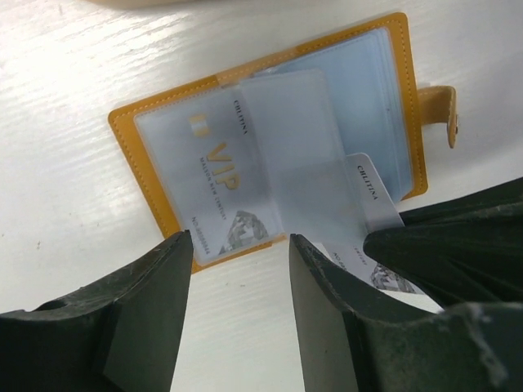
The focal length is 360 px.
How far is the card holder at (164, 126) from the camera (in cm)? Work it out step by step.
Real span ≈ 17.7 cm
Edge pixels: (149, 205), (454, 99)
Span in pixels = √((454 − 149)² + (205 − 99)²) = 323 px
Depth = focal length × real span ÷ span in pixels = 360 × 17.7 ÷ 323 = 19.7 cm
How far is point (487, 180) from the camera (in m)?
0.223
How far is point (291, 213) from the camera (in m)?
0.201
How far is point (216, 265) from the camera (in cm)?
22.1
